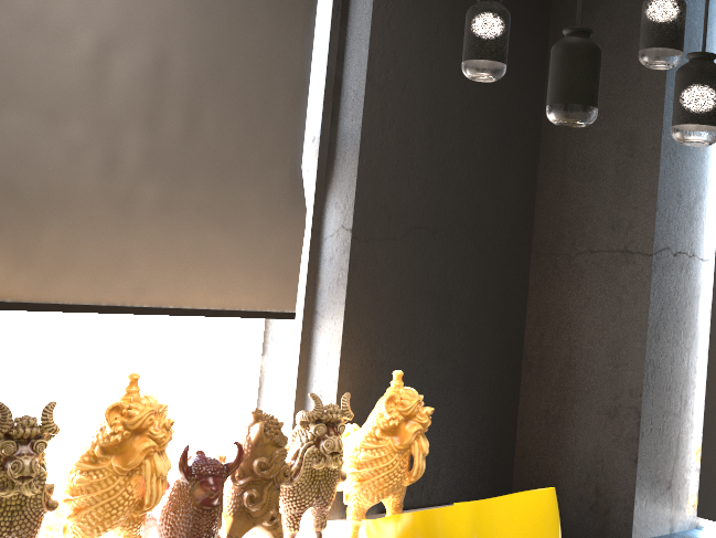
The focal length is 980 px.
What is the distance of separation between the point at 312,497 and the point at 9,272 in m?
1.30

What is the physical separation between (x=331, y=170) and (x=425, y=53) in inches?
25.8

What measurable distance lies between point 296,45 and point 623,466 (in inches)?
89.1

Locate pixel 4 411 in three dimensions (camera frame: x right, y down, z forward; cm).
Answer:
(-97, 39, 275)

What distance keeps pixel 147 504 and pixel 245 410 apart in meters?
1.37

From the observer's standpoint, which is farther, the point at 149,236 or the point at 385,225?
the point at 385,225

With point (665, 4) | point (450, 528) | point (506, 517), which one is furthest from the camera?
point (506, 517)

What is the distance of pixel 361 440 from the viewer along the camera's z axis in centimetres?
360

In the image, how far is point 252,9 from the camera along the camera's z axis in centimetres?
387

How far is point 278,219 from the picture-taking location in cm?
401

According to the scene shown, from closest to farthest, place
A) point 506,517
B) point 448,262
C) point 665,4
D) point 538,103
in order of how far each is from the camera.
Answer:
point 665,4
point 506,517
point 448,262
point 538,103

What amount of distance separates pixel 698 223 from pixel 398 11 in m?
1.65

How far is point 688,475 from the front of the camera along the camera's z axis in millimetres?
4417

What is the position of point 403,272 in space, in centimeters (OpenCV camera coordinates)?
(19, 1, 418)

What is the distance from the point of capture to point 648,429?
4.20 meters

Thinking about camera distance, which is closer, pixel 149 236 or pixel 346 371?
pixel 149 236

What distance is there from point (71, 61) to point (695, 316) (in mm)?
2865

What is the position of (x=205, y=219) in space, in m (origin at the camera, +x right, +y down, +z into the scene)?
(-0.59, -0.19, 3.80)

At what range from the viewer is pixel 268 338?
14.2 ft

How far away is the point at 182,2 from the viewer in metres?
3.68

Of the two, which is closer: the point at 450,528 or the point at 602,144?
the point at 450,528

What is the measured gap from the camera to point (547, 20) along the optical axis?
15.3ft

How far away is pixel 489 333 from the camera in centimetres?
454
